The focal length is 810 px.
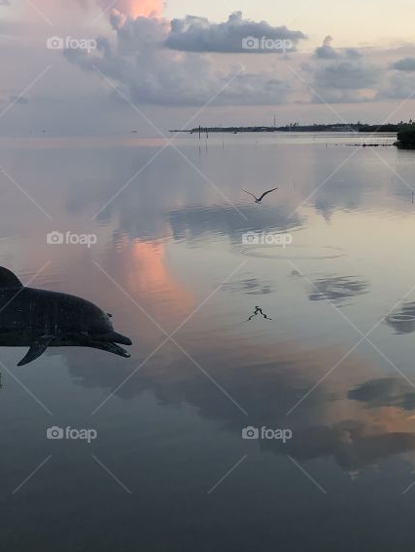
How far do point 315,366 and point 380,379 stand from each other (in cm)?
140

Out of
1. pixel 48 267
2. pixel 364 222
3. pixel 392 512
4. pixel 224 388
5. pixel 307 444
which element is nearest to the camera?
pixel 392 512

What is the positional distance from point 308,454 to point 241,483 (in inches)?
50.7

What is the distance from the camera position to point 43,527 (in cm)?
1061

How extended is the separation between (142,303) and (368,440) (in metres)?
9.56

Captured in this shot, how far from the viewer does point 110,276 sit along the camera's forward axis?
80.0 feet

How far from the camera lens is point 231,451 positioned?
491 inches

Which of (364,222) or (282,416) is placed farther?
(364,222)

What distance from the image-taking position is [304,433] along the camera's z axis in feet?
42.7

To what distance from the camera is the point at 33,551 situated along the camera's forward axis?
1008cm

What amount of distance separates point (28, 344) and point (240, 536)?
3.47 m

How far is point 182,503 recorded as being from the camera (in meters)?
11.0

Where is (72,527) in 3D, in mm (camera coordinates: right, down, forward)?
(-1658, 3091, 10579)

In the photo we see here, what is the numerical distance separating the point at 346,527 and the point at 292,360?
20.6 ft

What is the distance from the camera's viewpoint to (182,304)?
68.6 ft

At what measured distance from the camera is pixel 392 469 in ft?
38.5

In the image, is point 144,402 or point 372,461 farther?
point 144,402

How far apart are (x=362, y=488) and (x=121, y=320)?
938 centimetres

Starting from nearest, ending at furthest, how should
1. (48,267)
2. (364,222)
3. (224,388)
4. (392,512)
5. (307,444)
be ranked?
(392,512) → (307,444) → (224,388) → (48,267) → (364,222)

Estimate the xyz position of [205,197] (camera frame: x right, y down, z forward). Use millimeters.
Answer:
(-99, -4695, 47972)

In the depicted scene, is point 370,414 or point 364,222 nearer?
point 370,414

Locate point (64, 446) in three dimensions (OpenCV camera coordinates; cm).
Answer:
(-217, 257, 1289)

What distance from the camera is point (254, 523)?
10.5 m
